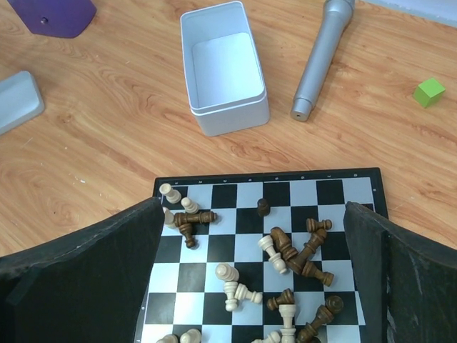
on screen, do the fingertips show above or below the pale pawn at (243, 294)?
Above

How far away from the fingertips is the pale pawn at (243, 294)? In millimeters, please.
Approximately 199 mm

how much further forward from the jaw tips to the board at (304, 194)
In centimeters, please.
Approximately 13.0 cm

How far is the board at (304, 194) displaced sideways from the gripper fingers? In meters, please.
Right: 0.053 m

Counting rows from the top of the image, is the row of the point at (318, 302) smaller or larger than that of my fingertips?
Larger

